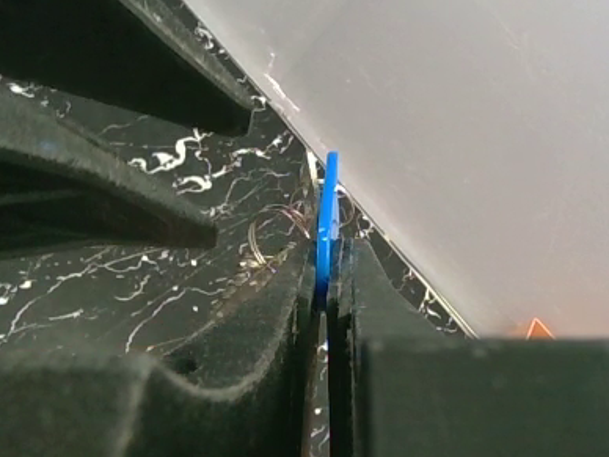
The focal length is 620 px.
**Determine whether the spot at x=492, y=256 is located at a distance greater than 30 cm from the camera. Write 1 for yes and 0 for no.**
1

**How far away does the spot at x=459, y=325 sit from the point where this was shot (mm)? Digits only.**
798

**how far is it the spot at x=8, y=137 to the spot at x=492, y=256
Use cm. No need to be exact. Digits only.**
71

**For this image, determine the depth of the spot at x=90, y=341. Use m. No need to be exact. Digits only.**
0.53

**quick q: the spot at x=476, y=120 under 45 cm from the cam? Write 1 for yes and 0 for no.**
0

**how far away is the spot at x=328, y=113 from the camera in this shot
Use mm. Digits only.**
807

